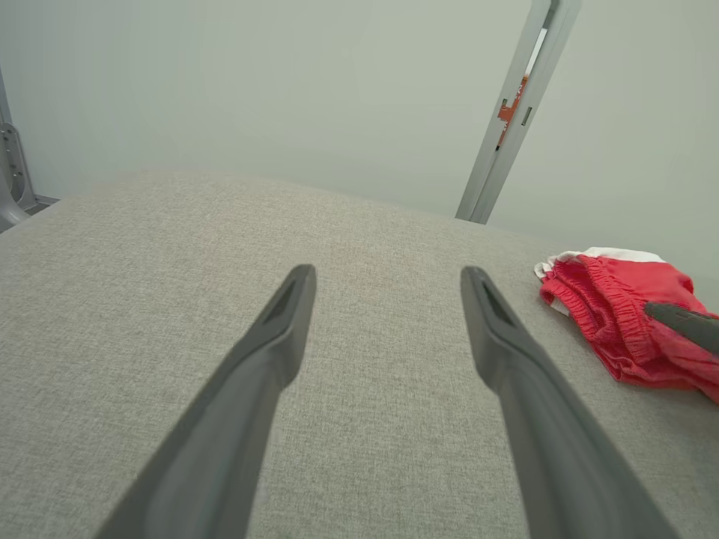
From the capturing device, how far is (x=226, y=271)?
11.67 inches

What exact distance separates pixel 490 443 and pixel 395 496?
0.221 ft

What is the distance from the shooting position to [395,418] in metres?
0.22

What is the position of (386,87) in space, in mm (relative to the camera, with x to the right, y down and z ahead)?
(52, -345, 677)

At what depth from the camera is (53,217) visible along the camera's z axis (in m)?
0.34

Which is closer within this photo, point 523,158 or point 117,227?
point 117,227

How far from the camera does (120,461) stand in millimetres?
178

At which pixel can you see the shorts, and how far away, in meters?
(608, 300), 0.286 meters

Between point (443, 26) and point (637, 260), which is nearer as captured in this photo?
point (637, 260)

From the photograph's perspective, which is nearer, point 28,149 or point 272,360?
point 272,360

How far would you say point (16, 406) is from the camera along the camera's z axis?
188mm

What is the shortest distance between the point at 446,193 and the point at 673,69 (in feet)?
1.54

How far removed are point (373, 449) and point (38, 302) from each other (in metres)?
0.24

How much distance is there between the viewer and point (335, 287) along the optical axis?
302 mm

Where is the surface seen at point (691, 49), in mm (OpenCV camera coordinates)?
(595, -396, 588)

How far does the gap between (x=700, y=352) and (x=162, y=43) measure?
0.89m

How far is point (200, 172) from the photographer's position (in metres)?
0.46

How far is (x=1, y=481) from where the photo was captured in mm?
161
